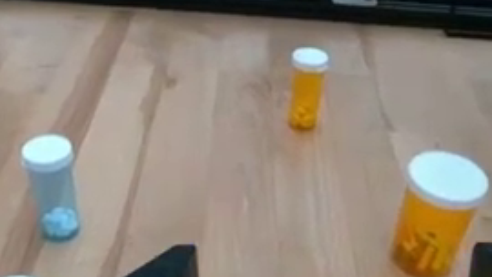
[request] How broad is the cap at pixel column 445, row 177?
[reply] approx. 0.045 m
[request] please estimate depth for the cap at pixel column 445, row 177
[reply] approx. 0.328 m
